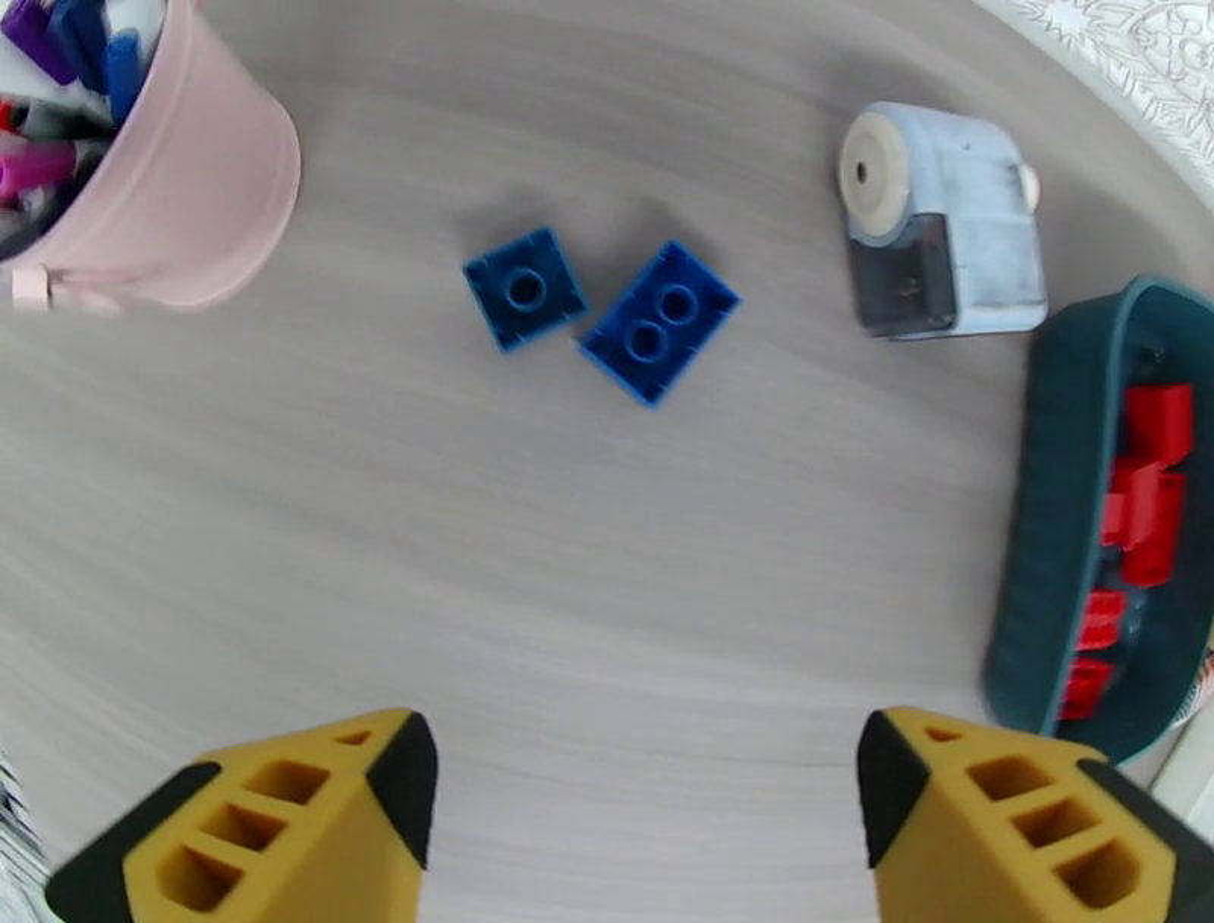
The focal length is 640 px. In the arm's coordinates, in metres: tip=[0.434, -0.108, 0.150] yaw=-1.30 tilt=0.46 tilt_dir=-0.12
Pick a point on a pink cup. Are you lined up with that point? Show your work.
Pink cup: at (152, 182)
Spot straight below the gripper: (557, 563)
Error right in the image ≈ -0.109 m
Error up in the image ≈ 0.110 m
Image right, in the arm's axes = (cos(yaw), sin(yaw)) = (cos(-1.30), sin(-1.30)) = (0.267, -0.964)
Image up, in the arm's axes = (-sin(yaw), cos(yaw)) = (0.964, 0.267)
Move = error right * image right + error up * image up = -0.109 * (0.267, -0.964) + 0.110 * (0.964, 0.267) = (0.077, 0.134) m
New position = tip + move = (0.434, -0.108) + (0.077, 0.134) = (0.511, 0.026) m
Length of the move = sqrt(0.077^2 + 0.134^2) = 0.155 m
Lined up (within 0.02 m)? 0.155 >= 0.02, so no
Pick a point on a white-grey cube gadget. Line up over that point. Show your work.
White-grey cube gadget: at (941, 243)
Spot straight below the gripper: (557, 563)
Error right in the image ≈ 0.120 m
Error up in the image ≈ 0.111 m
Image right, in the arm's axes = (cos(yaw), sin(yaw)) = (cos(-1.30), sin(-1.30)) = (0.267, -0.964)
Image up, in the arm's axes = (-sin(yaw), cos(yaw)) = (0.964, 0.267)
Move = error right * image right + error up * image up = 0.120 * (0.267, -0.964) + 0.111 * (0.964, 0.267) = (0.139, -0.086) m
New position = tip + move = (0.434, -0.108) + (0.139, -0.086) = (0.573, -0.194) m
Length of the move = sqrt(0.139^2 + (-0.086)^2) = 0.163 m
Already lined up (within 0.02 m)? 0.163 >= 0.02, so no
